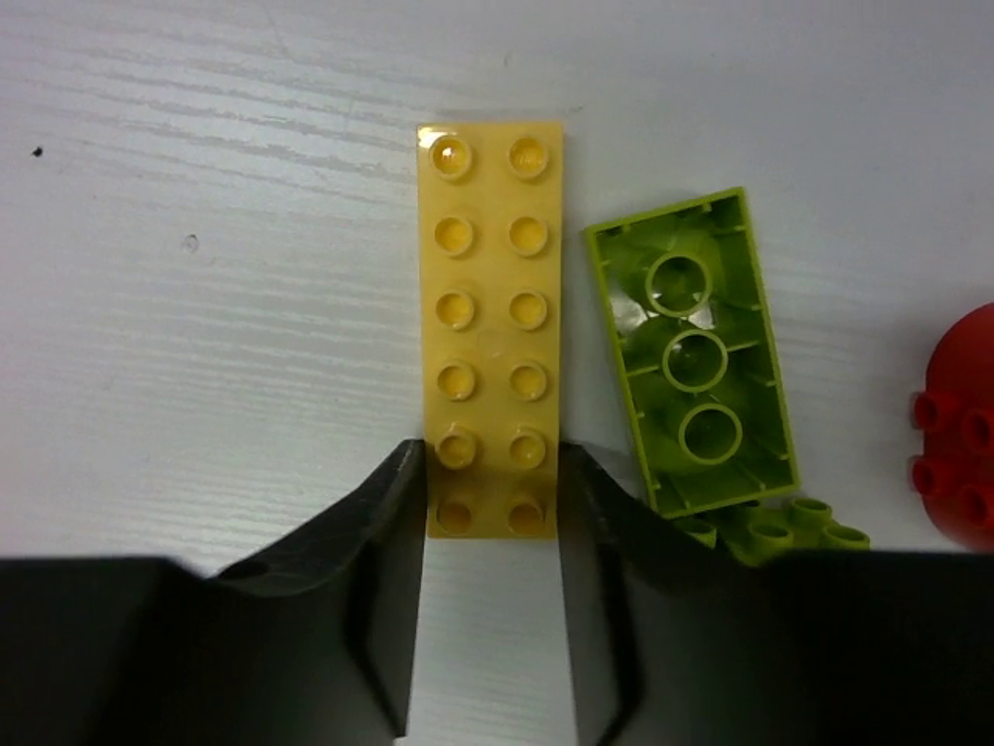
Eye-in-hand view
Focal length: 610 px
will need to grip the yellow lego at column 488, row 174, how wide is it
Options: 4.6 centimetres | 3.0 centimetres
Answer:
3.0 centimetres
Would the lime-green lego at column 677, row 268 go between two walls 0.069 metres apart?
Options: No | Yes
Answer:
Yes
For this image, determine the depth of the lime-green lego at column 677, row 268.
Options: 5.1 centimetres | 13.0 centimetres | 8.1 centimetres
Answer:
13.0 centimetres
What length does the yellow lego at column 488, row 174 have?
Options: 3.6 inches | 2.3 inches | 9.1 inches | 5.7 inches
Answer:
3.6 inches
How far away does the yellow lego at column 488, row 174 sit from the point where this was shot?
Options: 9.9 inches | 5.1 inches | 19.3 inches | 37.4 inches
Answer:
5.1 inches
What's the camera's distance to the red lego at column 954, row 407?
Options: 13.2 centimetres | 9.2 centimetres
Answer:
13.2 centimetres
